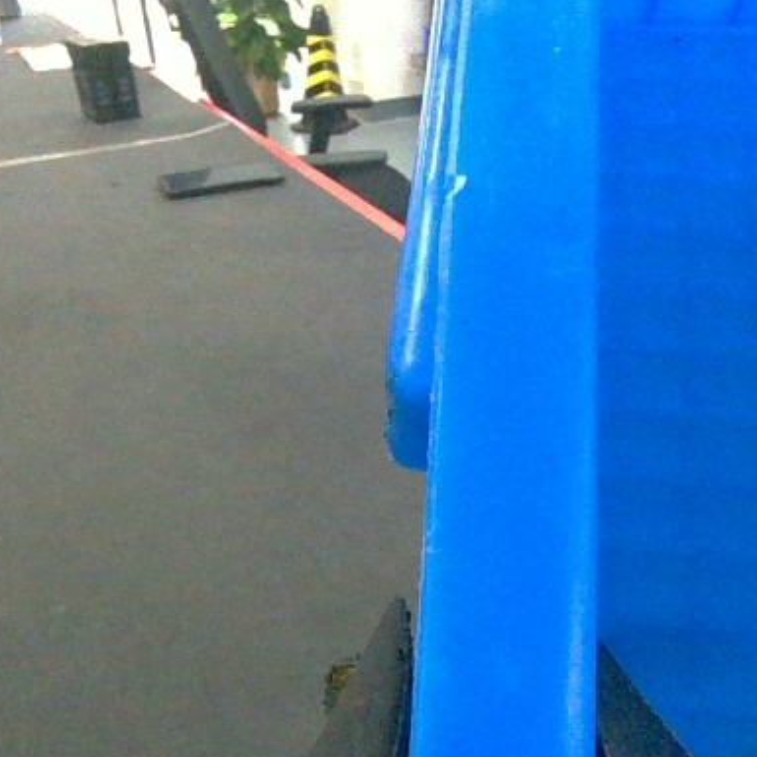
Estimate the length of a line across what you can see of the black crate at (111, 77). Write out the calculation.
True size: about 10.7 cm
Endpoints: (75, 84), (133, 73)
Size in pixels = sqrt((133 - 75)^2 + (84 - 73)^2) = 59 px
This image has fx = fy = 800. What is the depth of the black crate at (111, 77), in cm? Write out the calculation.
Distance from the camera = focal length * true size / size in pixels = 800 * 10.7 / 59 = 145.1 cm
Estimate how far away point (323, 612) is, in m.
0.473
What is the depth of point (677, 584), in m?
0.223
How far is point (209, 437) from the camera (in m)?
0.638
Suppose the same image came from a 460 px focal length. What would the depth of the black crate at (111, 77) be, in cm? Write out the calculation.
Distance from the camera = focal length * true size / size in pixels = 460 * 10.7 / 59 = 83.4 cm
